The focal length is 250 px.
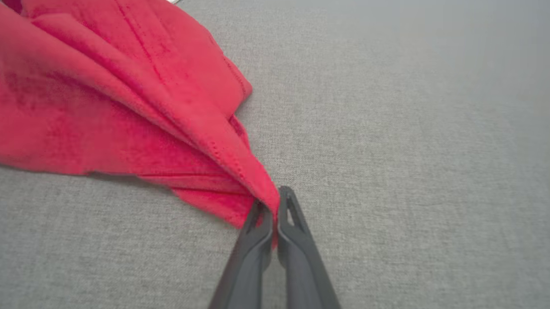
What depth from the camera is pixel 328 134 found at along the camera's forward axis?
148 mm

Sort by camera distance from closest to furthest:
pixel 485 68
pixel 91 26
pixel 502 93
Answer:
pixel 91 26 < pixel 502 93 < pixel 485 68

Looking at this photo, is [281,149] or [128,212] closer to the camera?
[128,212]

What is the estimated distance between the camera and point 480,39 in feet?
0.792

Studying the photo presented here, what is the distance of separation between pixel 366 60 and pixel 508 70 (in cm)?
12.0

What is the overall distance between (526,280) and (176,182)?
163mm

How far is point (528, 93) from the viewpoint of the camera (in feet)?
0.607

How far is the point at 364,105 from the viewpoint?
0.165m

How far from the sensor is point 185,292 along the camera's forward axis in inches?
3.83

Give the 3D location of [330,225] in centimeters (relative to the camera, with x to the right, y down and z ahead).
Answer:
(2.6, 3.4, 11.4)

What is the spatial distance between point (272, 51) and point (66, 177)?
0.537 feet

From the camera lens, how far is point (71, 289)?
0.316 feet

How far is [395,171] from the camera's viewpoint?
0.133 m

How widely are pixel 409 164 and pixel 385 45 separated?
5.22 inches

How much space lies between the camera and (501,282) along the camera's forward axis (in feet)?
0.332

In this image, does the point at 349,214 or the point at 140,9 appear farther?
the point at 140,9

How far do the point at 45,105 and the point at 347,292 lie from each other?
171 mm

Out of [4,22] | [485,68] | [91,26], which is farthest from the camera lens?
[485,68]

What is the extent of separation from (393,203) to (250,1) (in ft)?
0.868

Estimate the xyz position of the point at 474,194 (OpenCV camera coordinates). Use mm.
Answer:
(103, 21, 126)

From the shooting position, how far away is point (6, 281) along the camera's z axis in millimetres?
96

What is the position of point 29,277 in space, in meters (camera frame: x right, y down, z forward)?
(-0.107, 0.053, 0.098)

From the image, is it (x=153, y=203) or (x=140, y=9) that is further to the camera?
(x=140, y=9)
